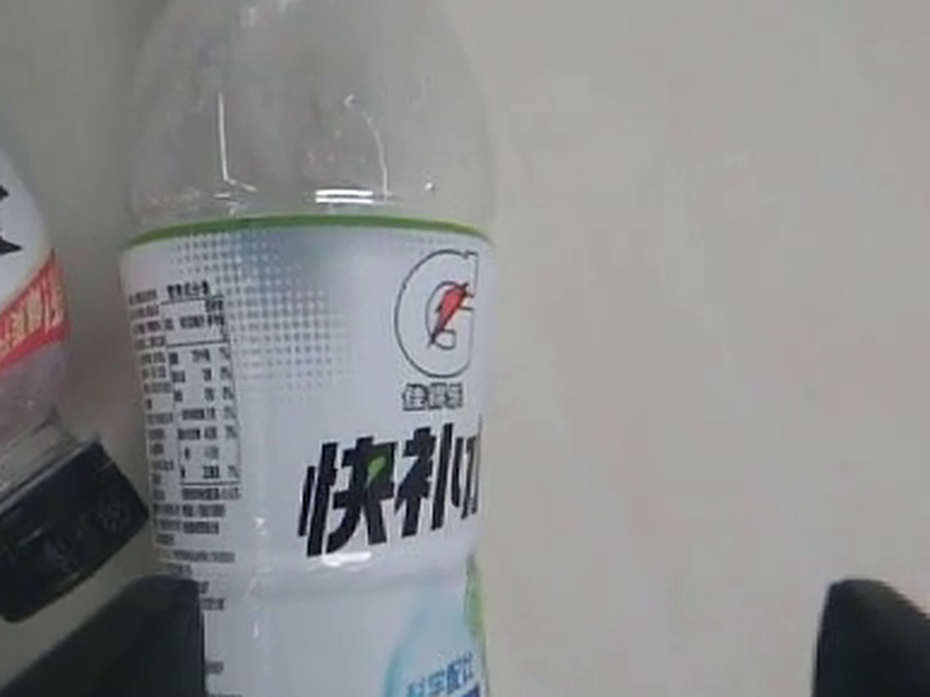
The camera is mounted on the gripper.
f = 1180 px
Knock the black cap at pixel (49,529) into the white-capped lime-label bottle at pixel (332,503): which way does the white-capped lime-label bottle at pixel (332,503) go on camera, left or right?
right
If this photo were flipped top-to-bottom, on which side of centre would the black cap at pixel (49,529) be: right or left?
left
